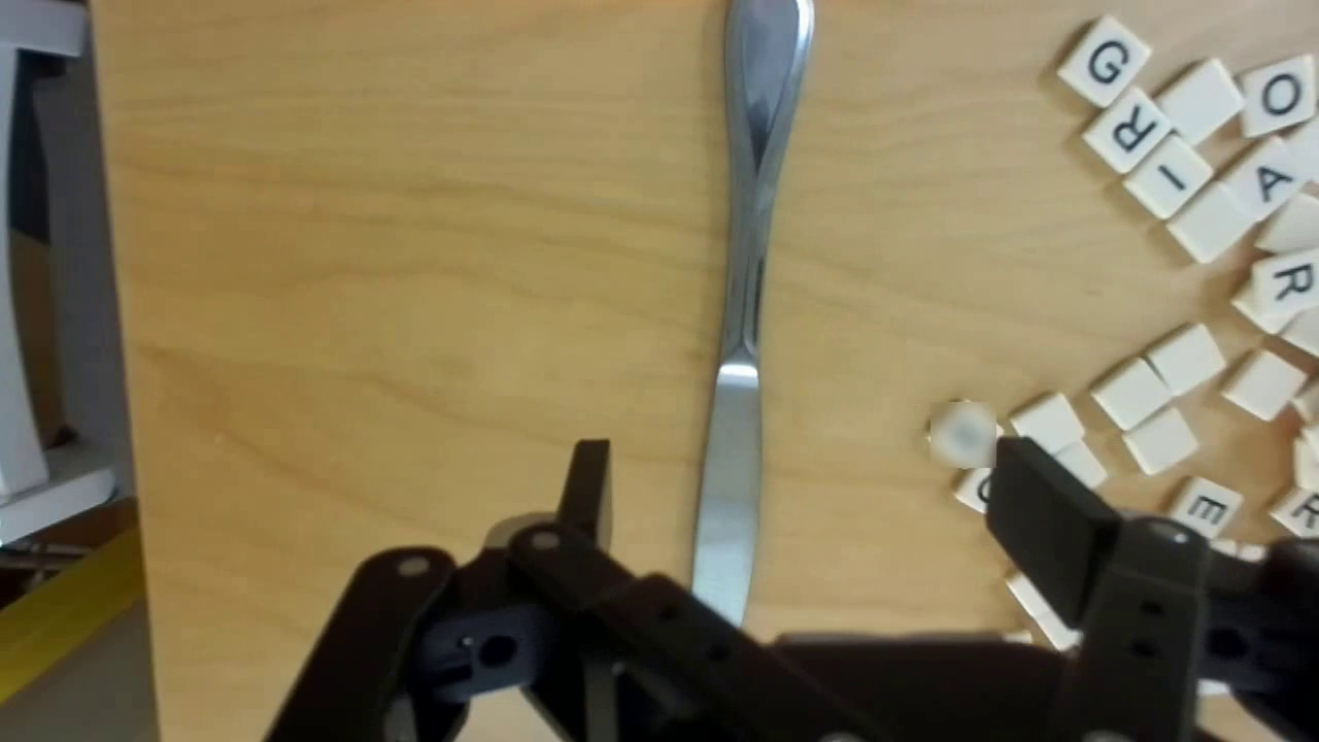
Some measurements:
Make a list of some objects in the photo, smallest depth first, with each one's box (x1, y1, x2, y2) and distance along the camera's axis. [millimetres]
1. white letter tile: [1057, 15, 1151, 108], 220 mm
2. white letter tile: [1241, 55, 1317, 138], 222 mm
3. silver butter knife: [692, 0, 814, 626], 223 mm
4. white letter tile: [1156, 59, 1244, 145], 223 mm
5. white letter tile: [1083, 88, 1172, 174], 226 mm
6. white letter tile: [1124, 135, 1213, 220], 230 mm
7. white letter tile: [1166, 182, 1255, 264], 233 mm
8. white letter tile: [1146, 324, 1226, 396], 244 mm
9. white letter tile: [1223, 349, 1306, 421], 245 mm
10. white letter tile: [1123, 407, 1198, 475], 253 mm
11. white letter tile: [1169, 477, 1244, 539], 260 mm
12. white chair: [0, 0, 115, 544], 566 mm
13. yellow object: [0, 528, 144, 703], 701 mm

